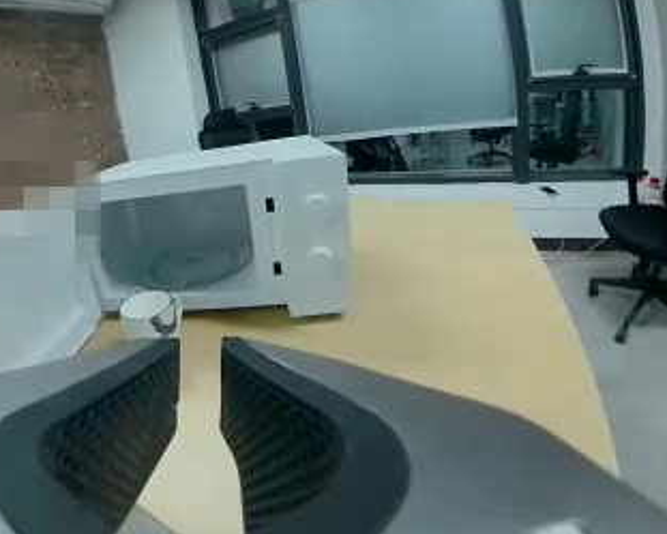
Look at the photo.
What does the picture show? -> A gripper reaches over a light wooden table holding a white microwave and a cup, with windows and office chairs behind.
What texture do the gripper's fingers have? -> Their dark inner parts have a ribbed, grid-like texture.
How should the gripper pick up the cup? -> Gently, by the rim or handle.
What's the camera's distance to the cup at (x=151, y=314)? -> 1.3ft
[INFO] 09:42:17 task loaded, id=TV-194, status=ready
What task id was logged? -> The logged task id is TV-194.
